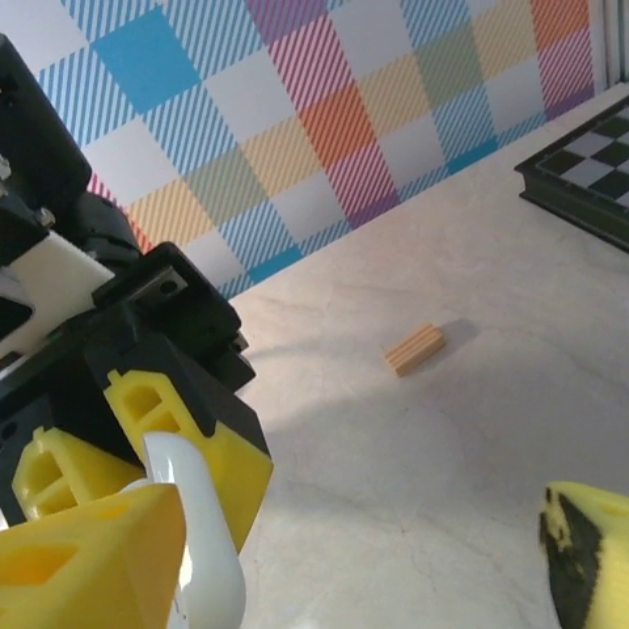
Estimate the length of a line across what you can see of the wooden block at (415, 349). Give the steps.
Physical size ~ 6.5 cm
Opposite edges: (390, 367), (442, 331)
Apparent size = sqrt((442 - 390)**2 + (367 - 331)**2) = 63 px
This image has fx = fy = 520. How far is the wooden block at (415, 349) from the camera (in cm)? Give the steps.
Distance = focal length * physical size / apparent size = 520 * 6.5 / 63 = 53.7 cm
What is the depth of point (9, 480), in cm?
15.5
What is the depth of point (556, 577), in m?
0.087
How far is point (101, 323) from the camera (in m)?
0.170
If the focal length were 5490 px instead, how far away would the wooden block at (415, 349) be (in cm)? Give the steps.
Distance = focal length * physical size / apparent size = 5490 * 6.5 / 63 = 566.4 cm
